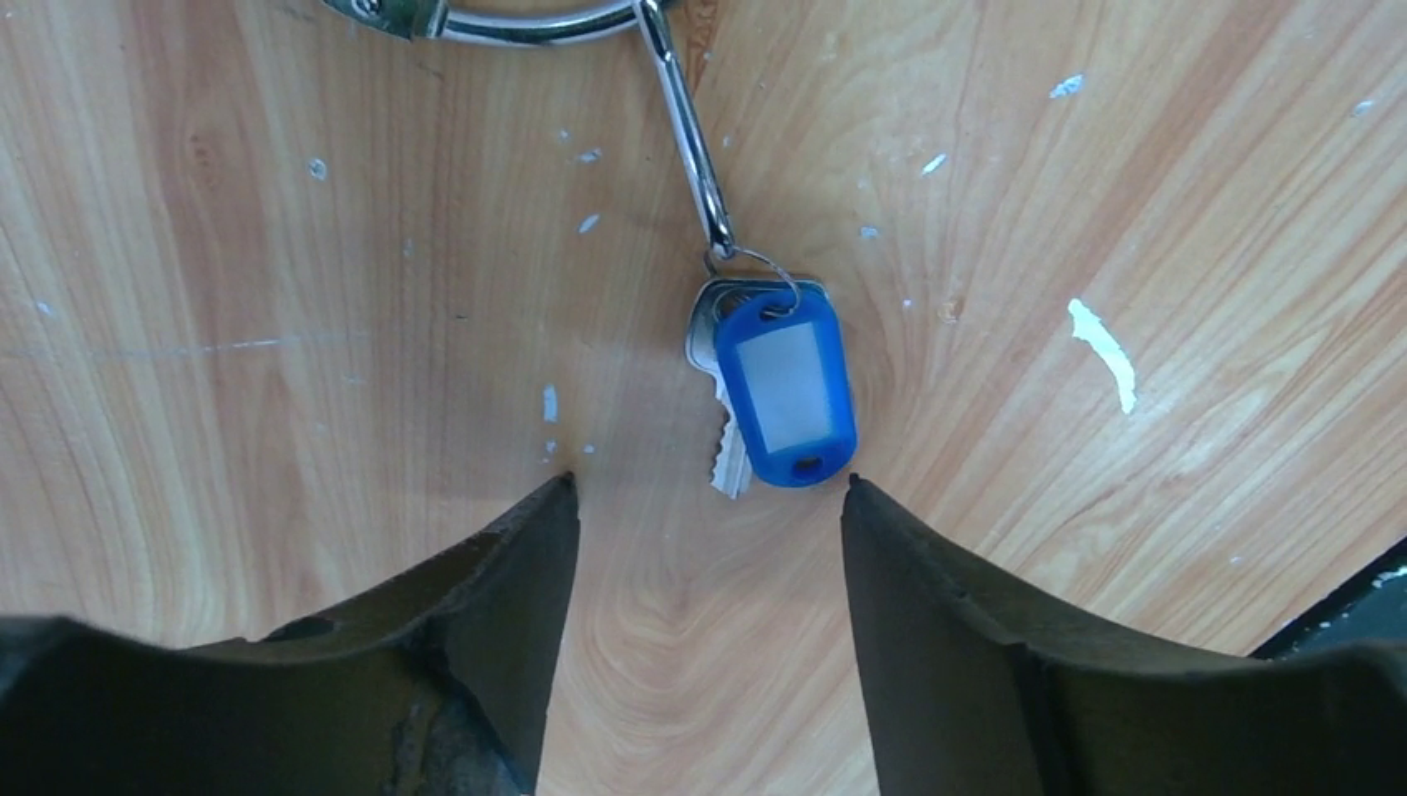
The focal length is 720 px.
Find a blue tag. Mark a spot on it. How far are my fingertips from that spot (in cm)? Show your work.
Where the fingertips would meet: at (709, 488), depth ≈ 14.9 cm
Blue tag: at (778, 349), depth ≈ 12.0 cm
Ahead = object depth − fingertip depth = 12.0 − 14.9 = -2.9 cm
Right of the fingertips ≈ 1.2 cm
Down from the fingertips ≈ -2.7 cm
Straight-line distance = √(ahead² + right² + down²) = √((-2.9)² + 1.2² + (-2.7)²) = 4.1 cm
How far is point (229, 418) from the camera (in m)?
0.135
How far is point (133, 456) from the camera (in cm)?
13.9
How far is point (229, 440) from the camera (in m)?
0.138
